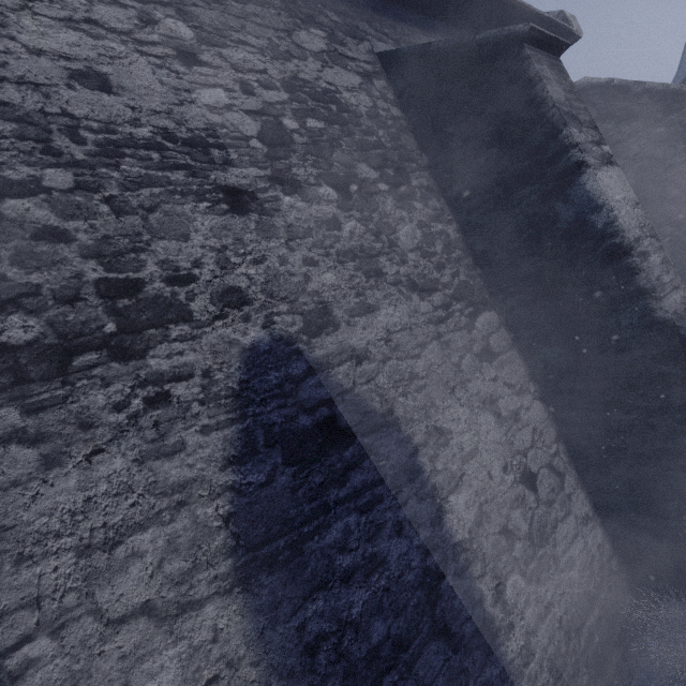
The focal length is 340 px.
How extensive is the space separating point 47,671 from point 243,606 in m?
0.70

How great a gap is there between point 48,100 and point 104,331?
1.35m

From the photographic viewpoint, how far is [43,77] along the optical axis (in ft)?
6.17

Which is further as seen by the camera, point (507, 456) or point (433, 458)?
point (507, 456)

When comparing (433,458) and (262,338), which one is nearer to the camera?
(262,338)

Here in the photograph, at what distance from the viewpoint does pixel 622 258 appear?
8.02ft

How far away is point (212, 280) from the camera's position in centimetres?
199

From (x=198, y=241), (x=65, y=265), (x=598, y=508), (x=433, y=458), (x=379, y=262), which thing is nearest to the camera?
(x=65, y=265)

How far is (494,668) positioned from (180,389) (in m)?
2.50

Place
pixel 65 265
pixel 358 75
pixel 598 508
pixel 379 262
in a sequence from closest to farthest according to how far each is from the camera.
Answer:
pixel 65 265
pixel 379 262
pixel 598 508
pixel 358 75

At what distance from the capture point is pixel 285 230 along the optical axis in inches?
92.3

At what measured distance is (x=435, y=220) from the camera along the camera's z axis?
320 centimetres

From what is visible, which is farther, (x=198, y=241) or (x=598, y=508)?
(x=598, y=508)

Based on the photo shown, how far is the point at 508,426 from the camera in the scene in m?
2.82

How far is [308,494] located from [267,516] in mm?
240

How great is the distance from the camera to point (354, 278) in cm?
251

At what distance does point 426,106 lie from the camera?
130 inches

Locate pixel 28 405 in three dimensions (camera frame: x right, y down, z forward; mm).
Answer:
(-1319, 263, 1438)

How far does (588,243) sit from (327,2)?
345 centimetres

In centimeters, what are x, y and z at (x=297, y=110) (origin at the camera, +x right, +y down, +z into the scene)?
(-37, -187, 276)

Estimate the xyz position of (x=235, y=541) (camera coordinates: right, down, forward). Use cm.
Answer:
(-52, 95, 165)

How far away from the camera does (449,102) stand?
312 centimetres

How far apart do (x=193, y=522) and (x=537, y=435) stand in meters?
2.74
